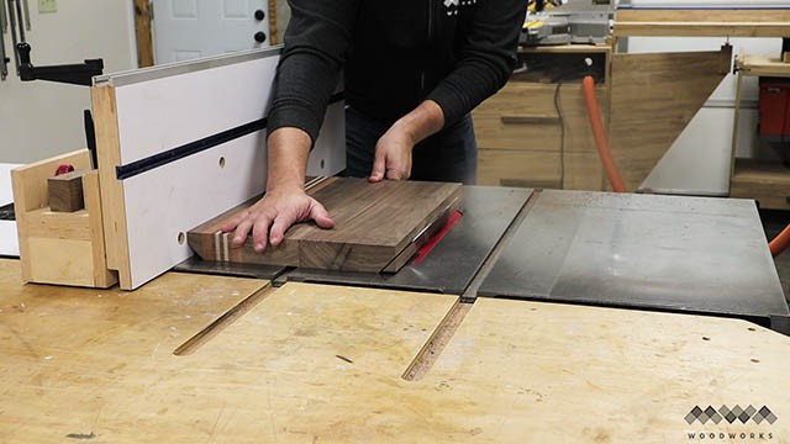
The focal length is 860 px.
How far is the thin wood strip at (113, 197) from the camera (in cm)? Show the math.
Edge pixels: (103, 82), (122, 289)
Real size ≈ 27.2 cm
Size in the image = √((122 − 103)² + (289 − 82)²) = 208 px
Distance = focal length × real size / size in the image = 860 × 27.2 / 208 = 112.5 cm
